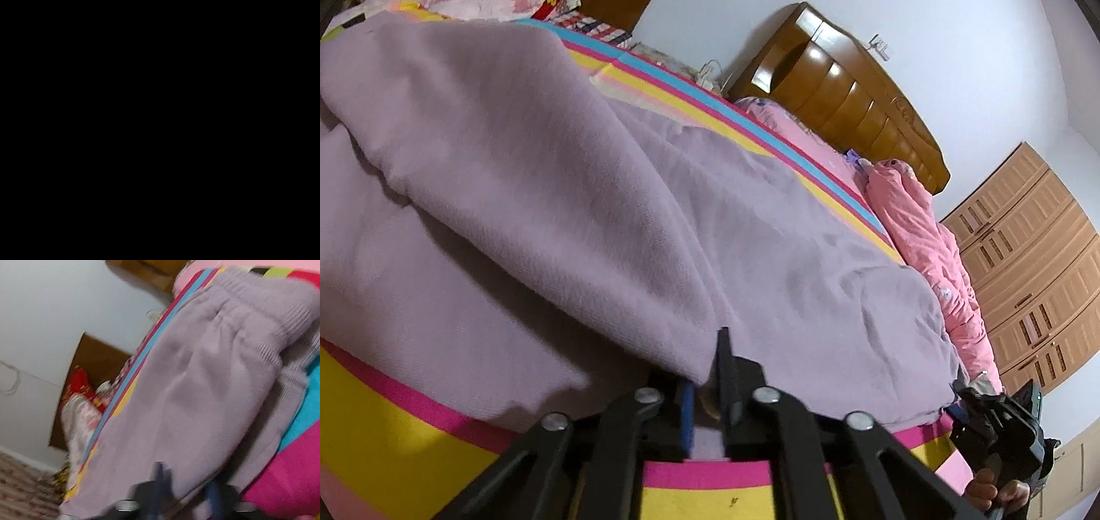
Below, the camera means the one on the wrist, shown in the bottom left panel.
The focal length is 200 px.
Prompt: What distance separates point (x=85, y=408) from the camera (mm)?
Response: ~1432 mm

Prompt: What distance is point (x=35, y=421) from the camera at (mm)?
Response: ~2005 mm

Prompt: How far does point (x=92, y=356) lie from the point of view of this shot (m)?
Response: ~1.699 m

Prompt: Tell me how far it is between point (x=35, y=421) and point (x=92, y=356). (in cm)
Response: ~110.6 cm

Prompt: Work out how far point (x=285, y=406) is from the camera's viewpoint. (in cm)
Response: ~9.6 cm

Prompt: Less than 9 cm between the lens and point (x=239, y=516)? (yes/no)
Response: yes

